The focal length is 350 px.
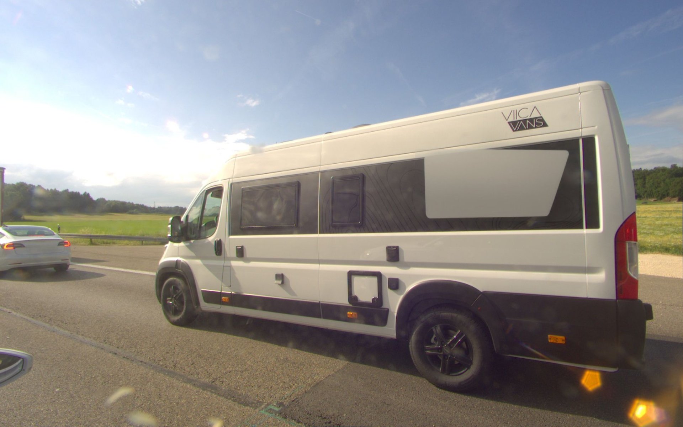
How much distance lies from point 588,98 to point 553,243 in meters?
1.09

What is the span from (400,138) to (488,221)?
1129 mm

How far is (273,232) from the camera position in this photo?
4.18 meters

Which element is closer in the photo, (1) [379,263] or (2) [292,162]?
(1) [379,263]

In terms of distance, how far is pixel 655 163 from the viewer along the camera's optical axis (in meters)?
2.36

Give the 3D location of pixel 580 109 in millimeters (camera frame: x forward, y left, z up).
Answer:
(2648, -1810, 804)

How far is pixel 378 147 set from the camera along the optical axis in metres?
3.54

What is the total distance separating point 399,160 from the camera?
133 inches

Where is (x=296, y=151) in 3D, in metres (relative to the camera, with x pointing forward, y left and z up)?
(4.09, 0.54, 0.77)

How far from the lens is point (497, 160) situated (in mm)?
2931

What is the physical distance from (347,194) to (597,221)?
2294 mm

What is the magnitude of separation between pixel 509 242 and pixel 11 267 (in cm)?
1260

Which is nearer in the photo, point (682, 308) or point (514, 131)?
point (514, 131)

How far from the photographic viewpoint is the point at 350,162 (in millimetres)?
3659

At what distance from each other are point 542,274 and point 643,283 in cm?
60

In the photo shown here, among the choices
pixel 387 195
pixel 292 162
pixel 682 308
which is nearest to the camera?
pixel 387 195

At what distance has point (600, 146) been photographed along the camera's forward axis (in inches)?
99.0

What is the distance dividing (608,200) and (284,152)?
3.17m

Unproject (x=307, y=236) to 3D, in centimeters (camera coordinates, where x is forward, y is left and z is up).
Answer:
(389, 38, -18)

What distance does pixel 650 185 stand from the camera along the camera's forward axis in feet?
7.80

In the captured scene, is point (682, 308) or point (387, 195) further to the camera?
point (682, 308)

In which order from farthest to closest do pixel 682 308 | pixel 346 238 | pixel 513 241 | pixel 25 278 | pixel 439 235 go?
1. pixel 25 278
2. pixel 682 308
3. pixel 346 238
4. pixel 439 235
5. pixel 513 241

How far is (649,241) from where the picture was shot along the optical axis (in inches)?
97.9
